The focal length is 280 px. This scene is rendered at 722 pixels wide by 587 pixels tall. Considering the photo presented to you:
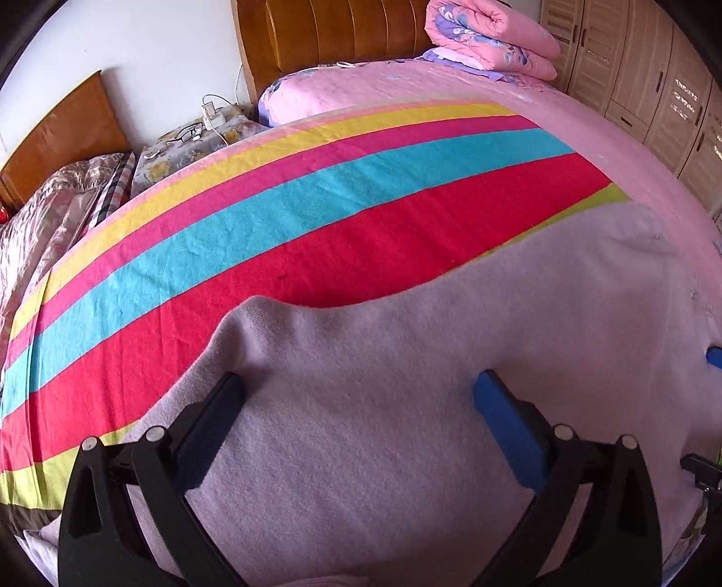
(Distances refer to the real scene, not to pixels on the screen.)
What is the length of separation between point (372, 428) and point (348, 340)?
0.037m

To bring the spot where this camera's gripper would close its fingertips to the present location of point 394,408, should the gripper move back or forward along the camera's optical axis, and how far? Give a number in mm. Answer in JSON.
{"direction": "back", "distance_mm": 29}

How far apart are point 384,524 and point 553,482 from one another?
63mm

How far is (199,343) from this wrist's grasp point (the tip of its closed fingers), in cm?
8.6

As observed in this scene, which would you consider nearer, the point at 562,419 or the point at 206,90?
the point at 562,419

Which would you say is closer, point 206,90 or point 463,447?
point 463,447

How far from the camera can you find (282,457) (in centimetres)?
9.2

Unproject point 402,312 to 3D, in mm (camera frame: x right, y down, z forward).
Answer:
(19, 6, 124)

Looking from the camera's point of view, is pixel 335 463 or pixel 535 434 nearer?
pixel 535 434

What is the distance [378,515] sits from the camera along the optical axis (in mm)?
80

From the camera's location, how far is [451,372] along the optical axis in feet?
0.354

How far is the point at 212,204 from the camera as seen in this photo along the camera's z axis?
0.193m

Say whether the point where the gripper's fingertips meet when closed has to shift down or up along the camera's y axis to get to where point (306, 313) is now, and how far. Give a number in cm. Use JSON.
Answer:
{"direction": "up", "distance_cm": 2.8}

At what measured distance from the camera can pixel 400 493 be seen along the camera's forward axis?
0.084 metres

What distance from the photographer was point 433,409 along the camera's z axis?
100 mm

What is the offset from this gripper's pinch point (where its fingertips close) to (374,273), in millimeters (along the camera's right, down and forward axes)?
(9, -48, 24)

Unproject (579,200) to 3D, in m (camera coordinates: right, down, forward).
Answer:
(0.215, -0.095, 0.198)

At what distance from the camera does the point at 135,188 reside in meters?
0.688

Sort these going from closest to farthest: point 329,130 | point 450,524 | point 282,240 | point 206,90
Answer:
point 450,524 < point 282,240 < point 329,130 < point 206,90

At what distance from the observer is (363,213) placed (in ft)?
0.590

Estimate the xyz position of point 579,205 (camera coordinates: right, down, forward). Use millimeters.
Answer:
(208, -87, 194)

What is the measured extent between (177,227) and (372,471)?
211 millimetres

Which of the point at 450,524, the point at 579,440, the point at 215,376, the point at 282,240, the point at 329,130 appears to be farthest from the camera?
the point at 329,130

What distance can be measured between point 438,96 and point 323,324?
1.258 feet

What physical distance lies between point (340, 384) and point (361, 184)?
14.8 centimetres

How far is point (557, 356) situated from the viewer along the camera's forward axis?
106 millimetres

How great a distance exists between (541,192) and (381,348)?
0.685 feet
